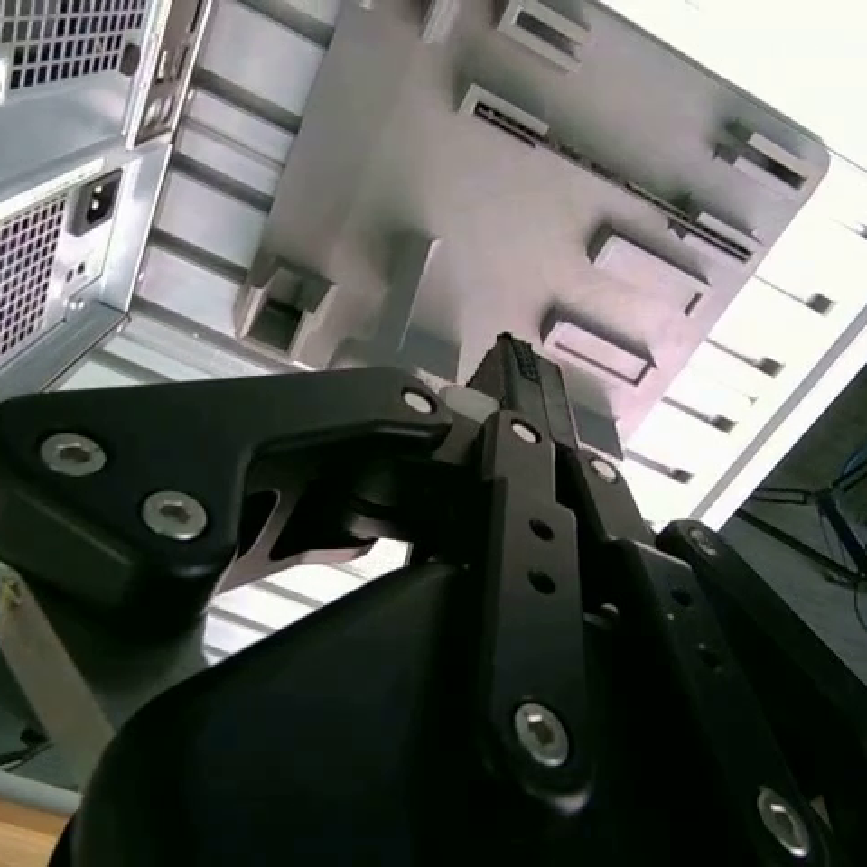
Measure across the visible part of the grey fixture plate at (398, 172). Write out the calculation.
Actual size ≈ 21.7 cm
Edges: (299, 131), (739, 286)
Size in the image = sqrt((739 - 299)^2 + (286 - 131)^2) = 467 px
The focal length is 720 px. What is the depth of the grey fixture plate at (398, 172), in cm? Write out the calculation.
Depth = focal length * actual size / size in the image = 720 * 21.7 / 467 = 33.5 cm
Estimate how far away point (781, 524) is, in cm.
133.8
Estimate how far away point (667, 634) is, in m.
0.087
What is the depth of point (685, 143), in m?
0.311
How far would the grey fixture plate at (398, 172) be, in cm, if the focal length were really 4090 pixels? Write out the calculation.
Depth = focal length * actual size / size in the image = 4090 * 21.7 / 467 = 190.0 cm
